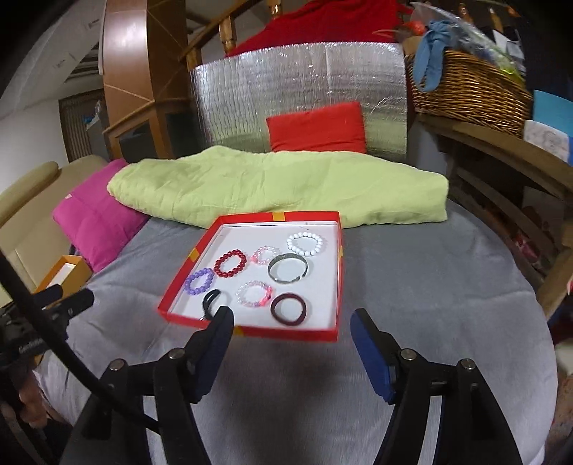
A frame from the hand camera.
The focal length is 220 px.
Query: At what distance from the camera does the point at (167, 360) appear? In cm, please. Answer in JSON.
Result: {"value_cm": 6.8}
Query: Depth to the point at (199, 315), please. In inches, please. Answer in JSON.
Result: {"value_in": 11.7}
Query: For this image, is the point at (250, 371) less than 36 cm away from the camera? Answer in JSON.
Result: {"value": true}
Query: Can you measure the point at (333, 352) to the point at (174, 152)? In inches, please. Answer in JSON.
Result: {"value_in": 41.4}
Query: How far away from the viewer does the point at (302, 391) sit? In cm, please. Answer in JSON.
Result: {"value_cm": 19.8}
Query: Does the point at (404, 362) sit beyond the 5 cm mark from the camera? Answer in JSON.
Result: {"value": true}
